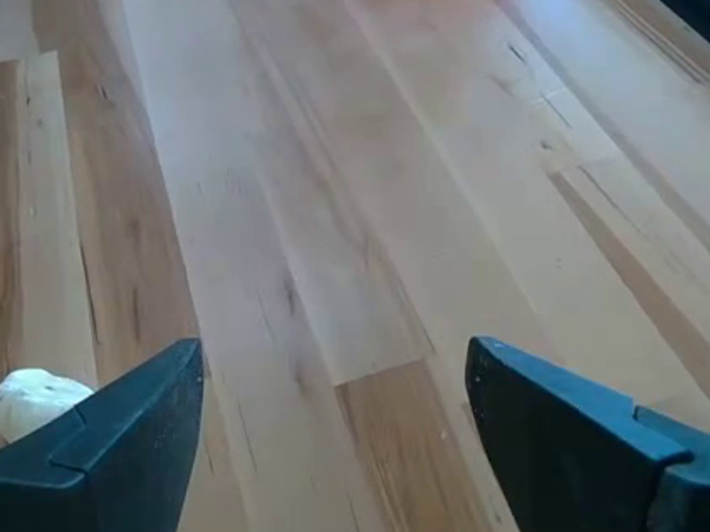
I need to know which of the bulb at column 34, row 405 and the point at column 469, row 312 is farther from the camera.
1. the point at column 469, row 312
2. the bulb at column 34, row 405
Answer:
1. the point at column 469, row 312
Find which of the point at column 658, row 393 and the point at column 51, row 391 lies farther from the camera.
1. the point at column 658, row 393
2. the point at column 51, row 391
Answer:
1. the point at column 658, row 393
Estimate the distance from the camera to the point at column 381, row 381.
1. 21.4 cm
2. 39.3 cm
Answer:
1. 21.4 cm
